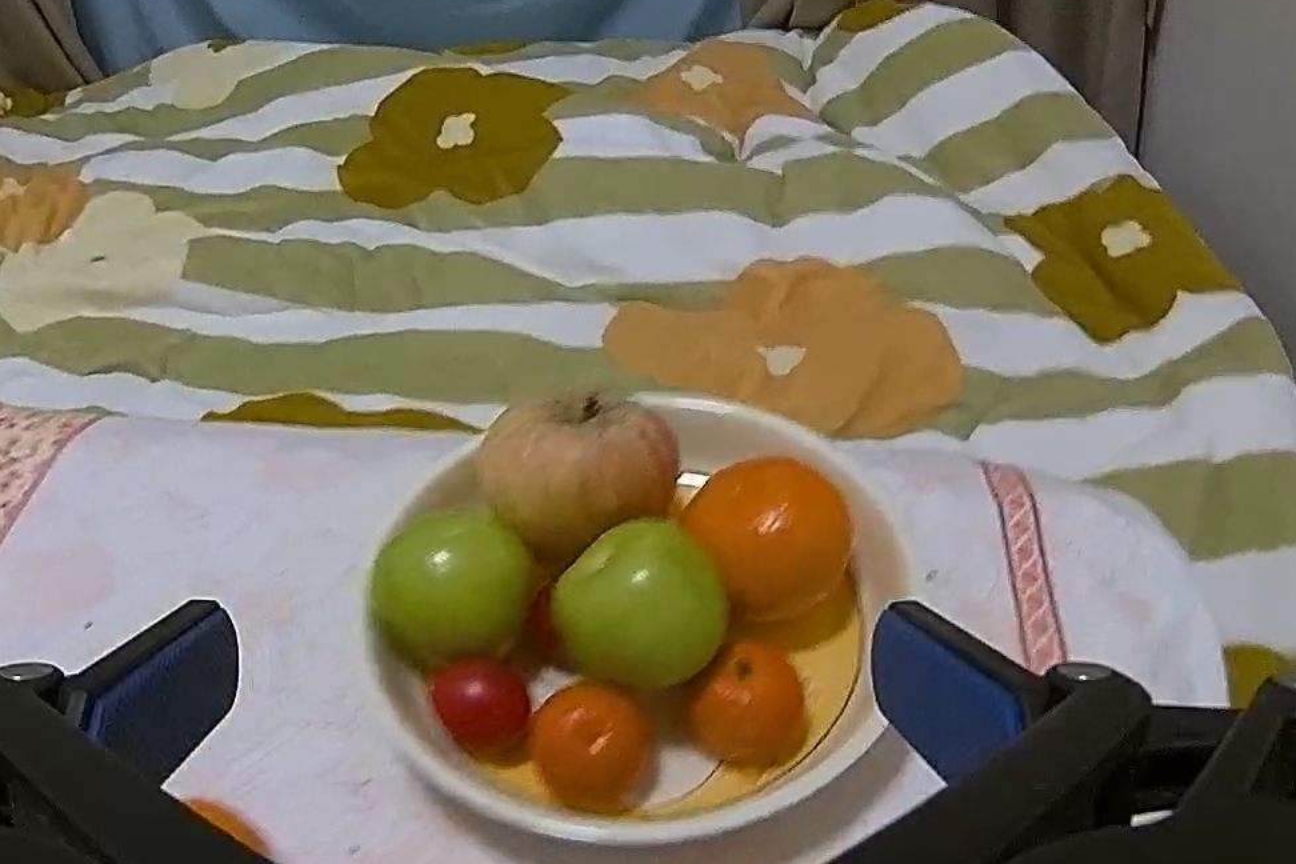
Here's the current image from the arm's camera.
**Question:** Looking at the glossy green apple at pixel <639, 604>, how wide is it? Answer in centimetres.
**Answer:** 5.1 centimetres

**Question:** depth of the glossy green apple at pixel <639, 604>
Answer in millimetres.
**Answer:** 290 millimetres

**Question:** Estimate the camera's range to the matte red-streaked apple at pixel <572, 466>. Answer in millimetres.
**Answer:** 340 millimetres

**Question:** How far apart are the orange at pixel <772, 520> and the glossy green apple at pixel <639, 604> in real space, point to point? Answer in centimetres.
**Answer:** 6.4 centimetres

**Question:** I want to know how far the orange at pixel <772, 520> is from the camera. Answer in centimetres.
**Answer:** 32.8 centimetres

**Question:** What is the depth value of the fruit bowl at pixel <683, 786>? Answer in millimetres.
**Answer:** 299 millimetres

